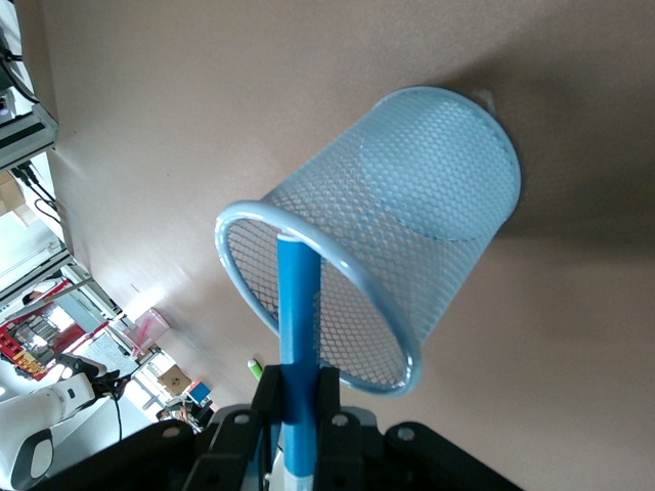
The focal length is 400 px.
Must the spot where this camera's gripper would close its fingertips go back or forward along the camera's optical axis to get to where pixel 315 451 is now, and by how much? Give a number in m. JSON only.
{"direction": "back", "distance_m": 0.020}

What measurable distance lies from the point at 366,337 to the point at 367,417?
2.9cm

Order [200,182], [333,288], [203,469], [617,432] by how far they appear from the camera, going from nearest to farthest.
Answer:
1. [203,469]
2. [333,288]
3. [617,432]
4. [200,182]

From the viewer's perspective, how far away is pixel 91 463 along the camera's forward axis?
0.098 metres

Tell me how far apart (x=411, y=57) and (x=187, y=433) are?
154 millimetres

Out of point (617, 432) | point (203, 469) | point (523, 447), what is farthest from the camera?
point (523, 447)

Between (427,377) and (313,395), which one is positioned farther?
(427,377)

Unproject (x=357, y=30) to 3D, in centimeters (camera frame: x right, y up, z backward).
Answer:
(1.1, 9.1, -16.4)

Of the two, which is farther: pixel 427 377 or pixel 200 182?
pixel 200 182

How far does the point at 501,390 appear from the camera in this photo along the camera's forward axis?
271mm

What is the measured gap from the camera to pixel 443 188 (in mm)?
129

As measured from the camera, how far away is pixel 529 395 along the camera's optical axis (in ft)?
0.832

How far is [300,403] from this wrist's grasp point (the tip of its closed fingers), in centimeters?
2.8

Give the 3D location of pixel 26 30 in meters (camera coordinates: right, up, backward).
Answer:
(-0.299, 0.214, -0.388)

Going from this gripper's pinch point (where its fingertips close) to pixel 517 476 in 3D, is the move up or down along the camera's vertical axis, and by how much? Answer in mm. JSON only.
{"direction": "down", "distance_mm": 139}

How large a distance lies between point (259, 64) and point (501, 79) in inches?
5.11

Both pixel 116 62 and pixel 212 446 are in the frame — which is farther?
pixel 116 62

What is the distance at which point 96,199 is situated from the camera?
0.672 m

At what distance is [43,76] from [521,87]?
1.680ft

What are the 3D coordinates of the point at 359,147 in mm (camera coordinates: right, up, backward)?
(10, 33, -130)

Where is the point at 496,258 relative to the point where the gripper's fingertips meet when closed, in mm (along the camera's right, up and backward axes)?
(94, 54, -34)

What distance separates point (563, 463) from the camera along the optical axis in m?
0.282

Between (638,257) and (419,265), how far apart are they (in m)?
0.100

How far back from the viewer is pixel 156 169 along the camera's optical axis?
1.344 feet

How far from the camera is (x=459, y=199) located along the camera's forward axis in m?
0.133

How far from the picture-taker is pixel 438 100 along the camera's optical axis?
0.152 m

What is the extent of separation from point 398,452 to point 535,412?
206mm
